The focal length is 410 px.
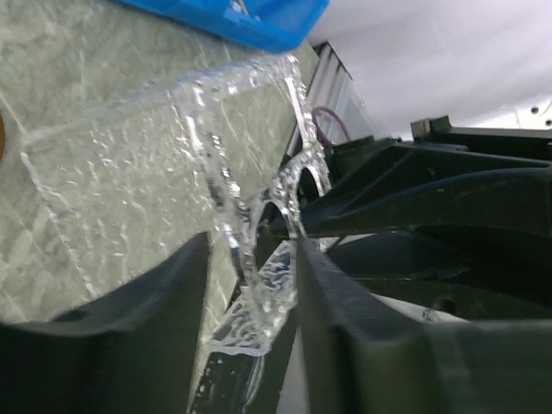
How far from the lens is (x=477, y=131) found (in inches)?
7.01

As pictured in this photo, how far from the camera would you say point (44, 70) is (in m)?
0.323

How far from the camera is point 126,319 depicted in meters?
0.072

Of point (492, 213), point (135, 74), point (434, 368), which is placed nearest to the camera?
point (434, 368)

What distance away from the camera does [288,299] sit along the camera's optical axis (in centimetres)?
16.2

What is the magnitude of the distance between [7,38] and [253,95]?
28.8cm

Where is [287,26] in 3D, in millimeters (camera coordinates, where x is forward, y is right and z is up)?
(526, 15, 238)

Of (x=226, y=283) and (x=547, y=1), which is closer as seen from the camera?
(x=226, y=283)

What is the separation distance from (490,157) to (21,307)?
1.015 feet

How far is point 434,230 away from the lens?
0.198 metres

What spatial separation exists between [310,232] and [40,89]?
0.886 feet

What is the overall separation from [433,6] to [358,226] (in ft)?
1.921

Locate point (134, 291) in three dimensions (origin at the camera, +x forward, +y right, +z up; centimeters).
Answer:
(9.0, -3.2, -1.9)

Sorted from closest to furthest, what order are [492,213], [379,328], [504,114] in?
[379,328] → [492,213] → [504,114]

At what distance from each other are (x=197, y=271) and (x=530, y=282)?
12.2cm

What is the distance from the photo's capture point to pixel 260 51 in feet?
1.822

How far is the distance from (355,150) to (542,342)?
0.452 metres

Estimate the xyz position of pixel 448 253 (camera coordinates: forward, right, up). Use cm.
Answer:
(18.3, 7.7, -2.1)

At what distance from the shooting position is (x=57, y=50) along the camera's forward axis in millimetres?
335

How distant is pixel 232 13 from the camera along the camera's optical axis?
434 millimetres

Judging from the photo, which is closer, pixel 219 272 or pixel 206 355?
pixel 206 355

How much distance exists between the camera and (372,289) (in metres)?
0.182

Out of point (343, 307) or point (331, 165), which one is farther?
point (331, 165)
